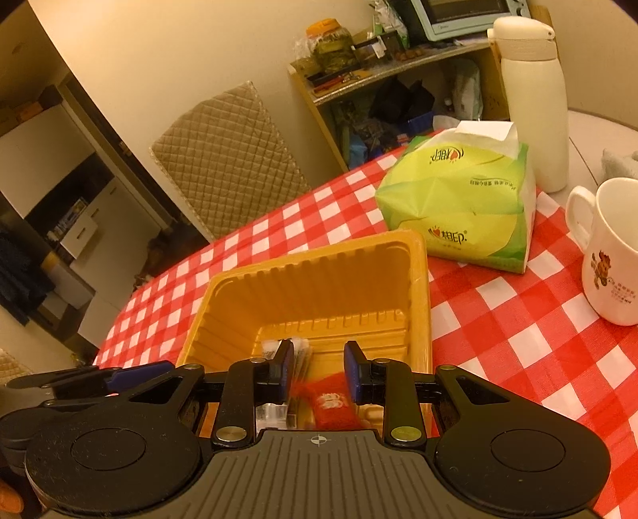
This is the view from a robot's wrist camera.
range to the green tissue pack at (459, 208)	207 millimetres
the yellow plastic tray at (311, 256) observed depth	252 millimetres
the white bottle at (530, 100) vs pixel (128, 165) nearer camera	the white bottle at (530, 100)
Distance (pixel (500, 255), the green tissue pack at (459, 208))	52 millimetres
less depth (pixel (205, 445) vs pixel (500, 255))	pixel (205, 445)
